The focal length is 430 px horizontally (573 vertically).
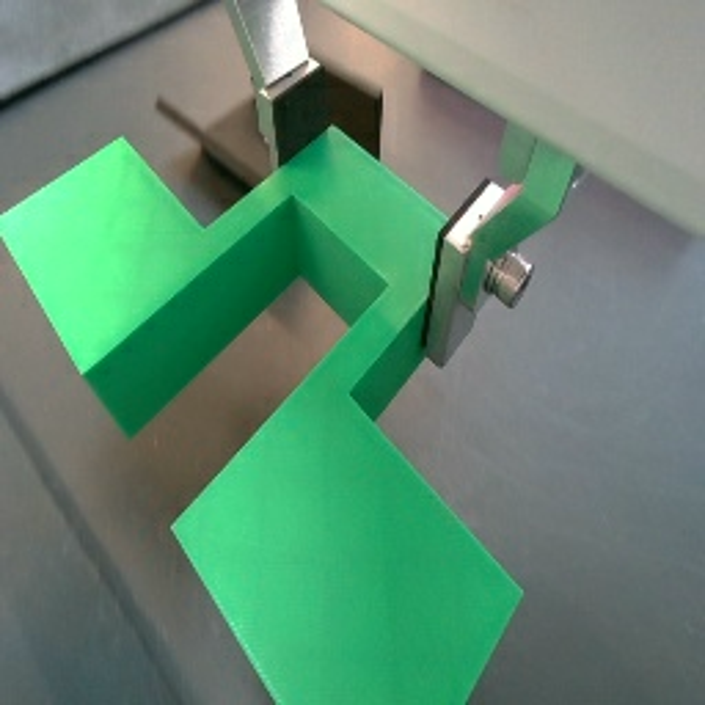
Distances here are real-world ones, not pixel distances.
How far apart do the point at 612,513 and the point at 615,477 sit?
0.047ft

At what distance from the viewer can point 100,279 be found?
5.38 inches

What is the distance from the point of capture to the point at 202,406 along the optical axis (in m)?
0.21

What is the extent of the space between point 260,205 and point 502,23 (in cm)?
10.4

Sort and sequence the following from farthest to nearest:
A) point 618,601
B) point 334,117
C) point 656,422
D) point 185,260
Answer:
point 334,117, point 656,422, point 618,601, point 185,260

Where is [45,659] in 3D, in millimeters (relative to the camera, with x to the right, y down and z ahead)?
(-101, 78, 144)

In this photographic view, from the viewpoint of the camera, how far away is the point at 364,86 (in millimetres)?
262

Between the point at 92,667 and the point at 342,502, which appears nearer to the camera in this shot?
the point at 342,502

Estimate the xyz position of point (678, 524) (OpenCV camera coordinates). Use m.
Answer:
(0.146, 0.057, 0.186)

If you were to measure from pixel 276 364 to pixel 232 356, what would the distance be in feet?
0.08

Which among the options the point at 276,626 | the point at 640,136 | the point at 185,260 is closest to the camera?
the point at 640,136

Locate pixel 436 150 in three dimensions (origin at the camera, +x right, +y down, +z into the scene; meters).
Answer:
(0.067, -0.111, 0.315)

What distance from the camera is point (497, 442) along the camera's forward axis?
0.20m

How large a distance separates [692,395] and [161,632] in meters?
0.26

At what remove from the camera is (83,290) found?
0.14 metres

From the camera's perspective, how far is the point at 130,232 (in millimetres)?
146

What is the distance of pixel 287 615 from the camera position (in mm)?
95

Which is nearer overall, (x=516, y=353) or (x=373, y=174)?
(x=373, y=174)

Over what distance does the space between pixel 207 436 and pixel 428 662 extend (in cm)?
14.3

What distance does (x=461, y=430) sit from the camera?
0.683 ft

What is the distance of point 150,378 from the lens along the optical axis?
143 millimetres

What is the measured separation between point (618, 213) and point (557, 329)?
9.8cm

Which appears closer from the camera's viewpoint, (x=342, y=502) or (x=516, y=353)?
(x=342, y=502)
